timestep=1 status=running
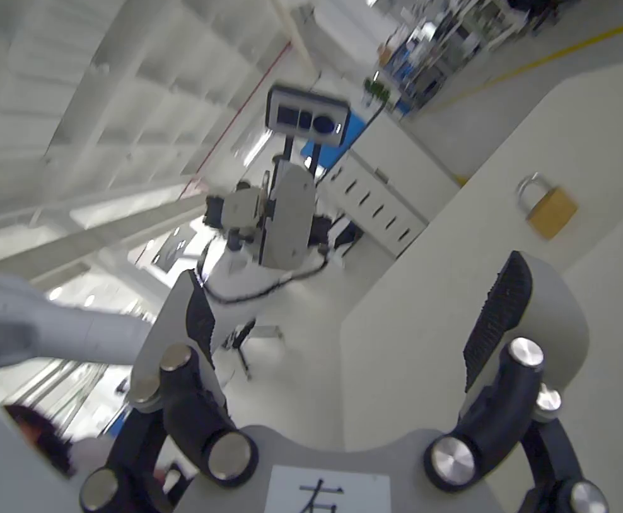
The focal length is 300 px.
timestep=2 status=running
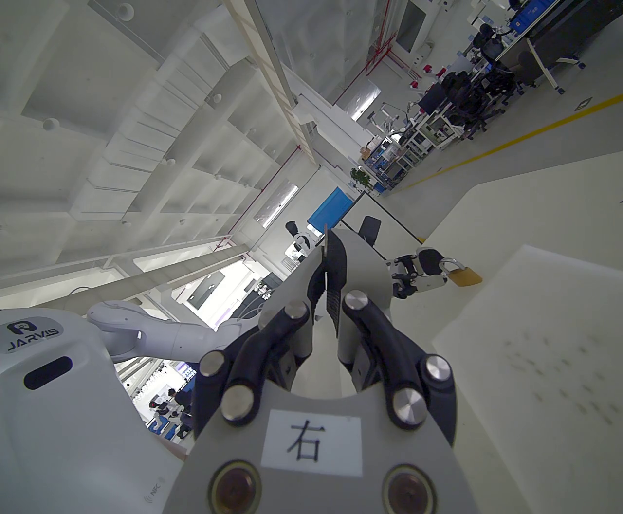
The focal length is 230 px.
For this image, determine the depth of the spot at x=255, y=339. 3.2 inches.
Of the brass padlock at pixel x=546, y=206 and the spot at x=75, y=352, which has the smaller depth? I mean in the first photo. The brass padlock at pixel x=546, y=206.
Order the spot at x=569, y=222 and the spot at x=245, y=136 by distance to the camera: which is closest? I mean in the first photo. The spot at x=569, y=222.
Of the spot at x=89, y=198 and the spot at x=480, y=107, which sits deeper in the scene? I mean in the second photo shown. The spot at x=480, y=107.
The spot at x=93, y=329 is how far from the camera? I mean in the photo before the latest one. 18.6 inches.
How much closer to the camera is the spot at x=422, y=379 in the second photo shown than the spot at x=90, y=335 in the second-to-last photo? 15.6 inches.
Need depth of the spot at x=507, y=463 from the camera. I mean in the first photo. 7.5 inches.
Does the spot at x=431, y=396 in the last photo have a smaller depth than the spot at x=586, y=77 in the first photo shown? Yes.
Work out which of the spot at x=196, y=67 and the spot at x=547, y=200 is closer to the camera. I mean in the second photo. The spot at x=547, y=200.
